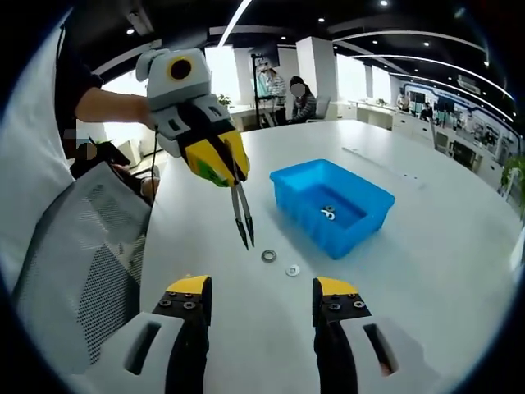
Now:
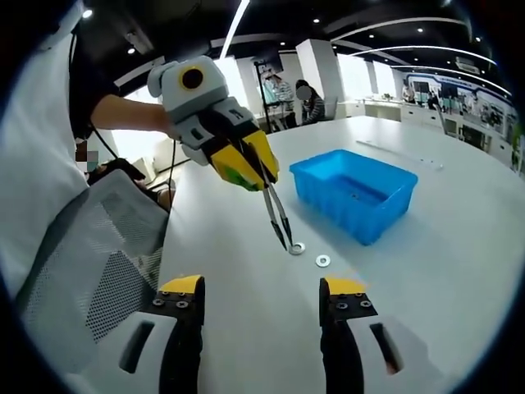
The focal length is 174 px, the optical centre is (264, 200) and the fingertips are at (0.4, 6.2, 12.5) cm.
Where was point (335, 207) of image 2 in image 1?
[309, 219]
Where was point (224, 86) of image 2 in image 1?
[208, 82]
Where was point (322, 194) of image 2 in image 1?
[299, 205]
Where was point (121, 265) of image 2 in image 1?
[106, 260]
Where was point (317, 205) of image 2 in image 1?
[293, 215]
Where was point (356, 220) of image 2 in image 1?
[328, 234]
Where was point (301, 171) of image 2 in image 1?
[281, 179]
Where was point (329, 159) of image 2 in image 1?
[310, 168]
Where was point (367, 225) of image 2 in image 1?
[337, 240]
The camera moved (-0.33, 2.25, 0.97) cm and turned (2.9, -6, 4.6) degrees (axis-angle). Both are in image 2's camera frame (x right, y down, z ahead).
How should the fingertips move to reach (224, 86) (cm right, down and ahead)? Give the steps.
In image 1: (208, 82)
Lens distortion: too large to triangulate
Depth by eye ≈ 16.3 cm
Right of the camera ≈ -4.5 cm
Down from the camera ≈ -13.0 cm
From the fingertips = (right, down, depth) - fingertips = (-4.5, -13.0, 16.3) - (0.4, 6.2, 12.5) = (-4.9, -19.2, 3.8) cm
Would the fingertips close on that exact spot? no
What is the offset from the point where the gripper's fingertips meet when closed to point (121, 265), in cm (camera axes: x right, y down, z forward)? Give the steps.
In image 1: (106, 260)
Lens distortion: too large to triangulate
Depth by eye ≈ 17.8 cm
Right of the camera ≈ -21.0 cm
Down from the camera ≈ 9.5 cm
From the fingertips = (right, down, depth) - fingertips = (-21.0, 9.5, 17.8) - (0.4, 6.2, 12.5) = (-21.4, 3.3, 5.3) cm
Would the fingertips close on that exact spot? no
